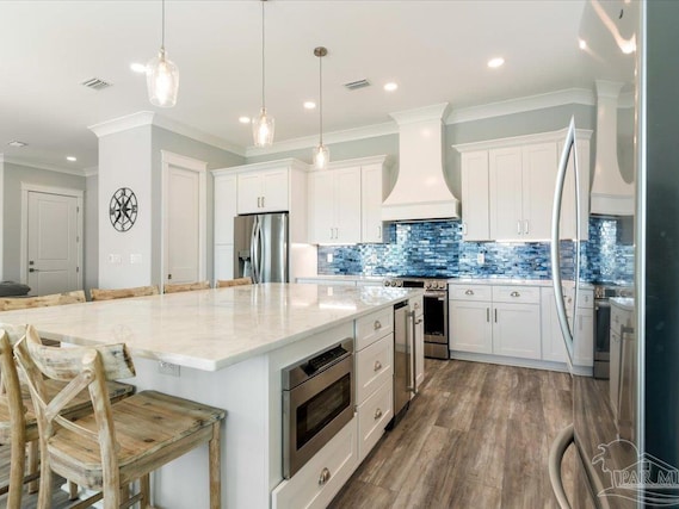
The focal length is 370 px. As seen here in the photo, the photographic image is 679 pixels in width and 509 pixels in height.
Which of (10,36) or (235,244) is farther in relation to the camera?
(235,244)

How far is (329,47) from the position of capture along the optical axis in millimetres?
3083

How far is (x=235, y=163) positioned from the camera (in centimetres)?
594

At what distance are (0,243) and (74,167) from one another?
1.90 m

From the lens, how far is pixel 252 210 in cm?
519

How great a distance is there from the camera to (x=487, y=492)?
1.87 metres

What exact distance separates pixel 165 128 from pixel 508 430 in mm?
4888

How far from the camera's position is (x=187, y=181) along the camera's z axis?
502 cm

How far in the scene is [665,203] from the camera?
520 mm

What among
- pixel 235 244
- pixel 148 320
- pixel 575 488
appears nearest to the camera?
pixel 575 488

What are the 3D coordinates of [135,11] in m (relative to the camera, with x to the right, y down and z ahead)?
(-1.46, -1.74, 2.56)

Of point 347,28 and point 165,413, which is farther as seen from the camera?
point 347,28

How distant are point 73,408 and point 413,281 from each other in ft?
11.6

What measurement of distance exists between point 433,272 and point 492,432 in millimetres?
2504

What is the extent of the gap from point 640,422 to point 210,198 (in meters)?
5.53

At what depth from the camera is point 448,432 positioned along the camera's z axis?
2480mm

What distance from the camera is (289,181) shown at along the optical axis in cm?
496

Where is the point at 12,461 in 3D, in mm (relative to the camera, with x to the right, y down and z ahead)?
(-1168, 741, 1254)

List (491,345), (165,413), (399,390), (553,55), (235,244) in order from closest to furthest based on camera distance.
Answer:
1. (165,413)
2. (399,390)
3. (553,55)
4. (491,345)
5. (235,244)

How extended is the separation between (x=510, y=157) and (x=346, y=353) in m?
3.42

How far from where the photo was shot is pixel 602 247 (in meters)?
0.75

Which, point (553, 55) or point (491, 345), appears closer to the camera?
point (553, 55)

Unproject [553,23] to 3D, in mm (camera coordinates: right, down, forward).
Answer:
(1624, -1766, 2856)
